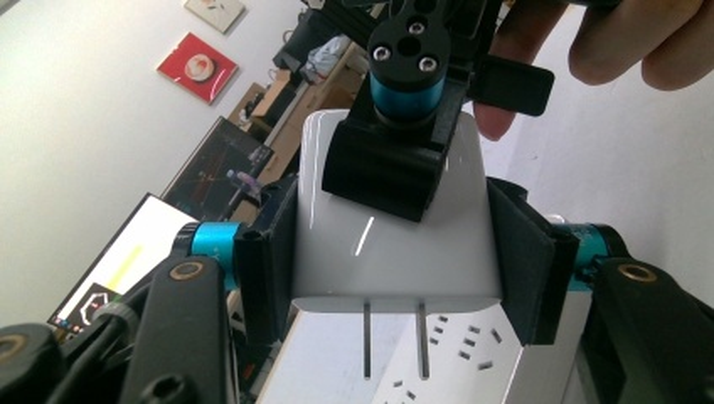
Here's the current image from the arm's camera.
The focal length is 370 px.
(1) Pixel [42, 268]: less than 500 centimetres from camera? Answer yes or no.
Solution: Yes
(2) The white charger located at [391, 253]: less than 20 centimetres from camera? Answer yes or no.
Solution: Yes
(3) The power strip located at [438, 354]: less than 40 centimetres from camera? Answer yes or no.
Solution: Yes
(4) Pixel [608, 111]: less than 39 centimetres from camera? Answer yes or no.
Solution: Yes
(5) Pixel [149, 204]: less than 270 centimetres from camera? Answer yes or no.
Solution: Yes
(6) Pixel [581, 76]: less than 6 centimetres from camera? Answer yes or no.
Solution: No
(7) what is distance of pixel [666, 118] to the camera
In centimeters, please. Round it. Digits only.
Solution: 19
